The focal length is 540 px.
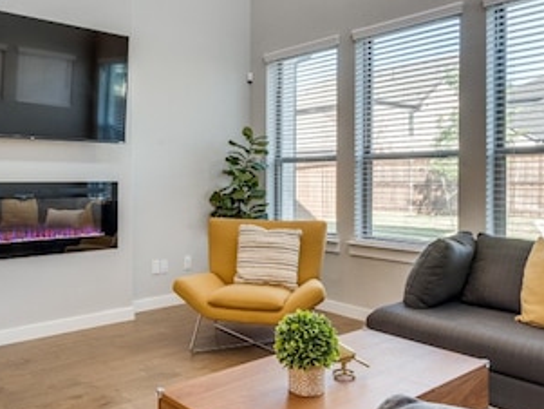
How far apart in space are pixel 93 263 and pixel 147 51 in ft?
6.30

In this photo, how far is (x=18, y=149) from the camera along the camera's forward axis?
380 centimetres

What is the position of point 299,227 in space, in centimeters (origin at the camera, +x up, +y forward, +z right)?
(-16, 414, 18)

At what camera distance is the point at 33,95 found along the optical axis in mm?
3747

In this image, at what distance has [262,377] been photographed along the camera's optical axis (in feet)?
7.15

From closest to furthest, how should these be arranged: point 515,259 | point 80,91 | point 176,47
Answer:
1. point 515,259
2. point 80,91
3. point 176,47

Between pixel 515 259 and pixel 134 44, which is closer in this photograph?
pixel 515 259

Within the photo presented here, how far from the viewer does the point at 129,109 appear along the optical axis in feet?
14.9

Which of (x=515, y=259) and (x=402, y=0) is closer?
(x=515, y=259)

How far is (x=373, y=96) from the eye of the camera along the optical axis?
14.9 ft

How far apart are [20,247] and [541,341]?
10.8 ft

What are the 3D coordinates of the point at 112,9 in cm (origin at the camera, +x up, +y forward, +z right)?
(160, 425, -131)

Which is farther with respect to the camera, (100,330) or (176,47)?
(176,47)

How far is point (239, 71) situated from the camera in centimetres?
543

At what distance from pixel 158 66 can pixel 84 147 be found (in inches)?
43.3

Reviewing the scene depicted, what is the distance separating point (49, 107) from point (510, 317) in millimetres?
3308

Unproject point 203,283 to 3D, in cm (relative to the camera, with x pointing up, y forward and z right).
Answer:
(-56, 387, -51)

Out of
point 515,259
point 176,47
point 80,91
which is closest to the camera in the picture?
point 515,259

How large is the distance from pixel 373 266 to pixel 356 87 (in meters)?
1.49

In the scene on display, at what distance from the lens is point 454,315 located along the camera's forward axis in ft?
10.4

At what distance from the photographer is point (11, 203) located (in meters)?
3.74

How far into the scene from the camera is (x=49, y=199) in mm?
3946

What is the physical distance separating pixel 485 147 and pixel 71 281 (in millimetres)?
3187
